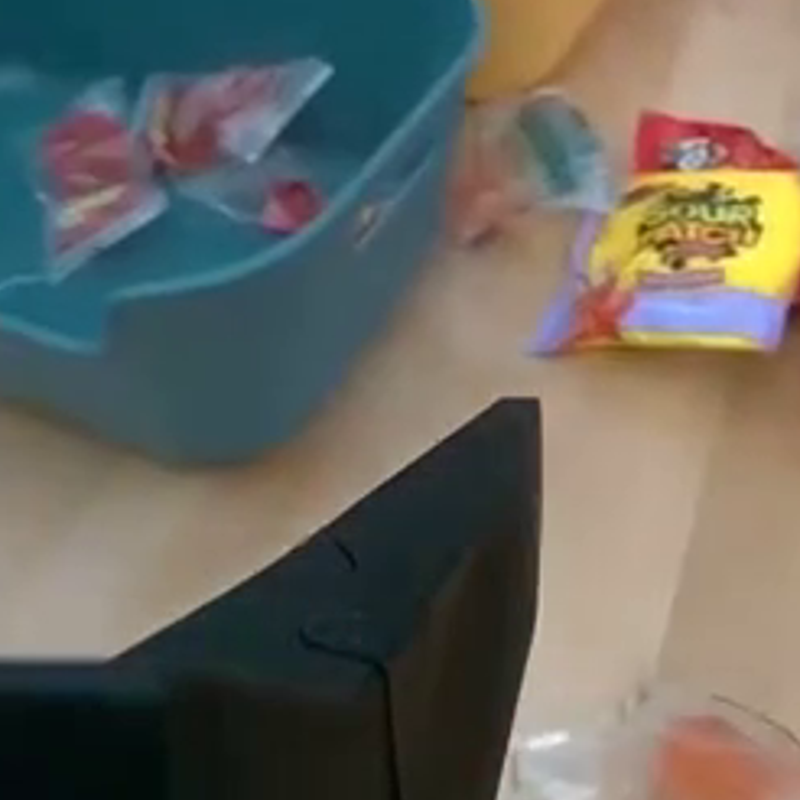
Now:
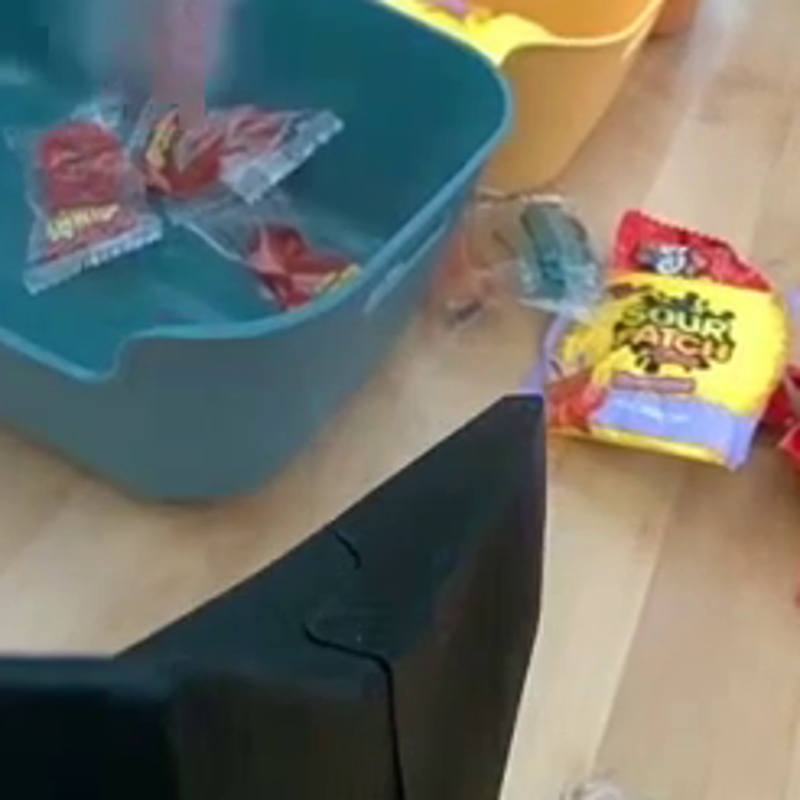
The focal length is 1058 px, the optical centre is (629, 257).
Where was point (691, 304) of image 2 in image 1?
[713, 194]
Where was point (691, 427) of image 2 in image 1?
[723, 318]
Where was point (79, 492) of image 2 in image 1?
[119, 467]
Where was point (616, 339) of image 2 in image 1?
[640, 242]
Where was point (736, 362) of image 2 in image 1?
[765, 246]
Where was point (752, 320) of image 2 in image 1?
[779, 201]
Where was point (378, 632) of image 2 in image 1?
on the gripper
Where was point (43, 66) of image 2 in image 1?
[39, 64]
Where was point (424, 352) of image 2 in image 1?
[447, 287]
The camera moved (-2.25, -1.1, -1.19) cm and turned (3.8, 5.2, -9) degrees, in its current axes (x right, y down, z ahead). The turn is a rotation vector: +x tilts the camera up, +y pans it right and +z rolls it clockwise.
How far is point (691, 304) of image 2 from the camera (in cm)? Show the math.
Match in image 1: (713, 194)
Lens distortion: small
Corrected for the turn = (713, 194) rotated by (-3.8, -5.2, 9) degrees = (620, 270)
Disparity in x = 620 - 691 = -71 px
Pixels from centre = 620 - 629 = -9 px
Depth = (focal length · move right - pixels from centre · move ahead) / disparity = (1058 · (-2.25) - (-9) · (-1.19)) / (-71) = (-2380.5 - 10.71) / (-71) = -2391.21 / (-71) = 33.7 cm
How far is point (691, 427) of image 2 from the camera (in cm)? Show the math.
Match in image 1: (723, 318)
Lens distortion: small
Corrected for the turn = (723, 318) rotated by (-3.8, -5.2, 9) degrees = (611, 395)
Disparity in x = 611 - 691 = -80 px
Pixels from centre = 611 - 629 = -18 px
Depth = (focal length · move right - pixels from centre · move ahead) / disparity = (1058 · (-2.25) - (-18) · (-1.19)) / (-80) = (-2380.5 - 21.42) / (-80) = -2401.92 / (-80) = 30.0 cm
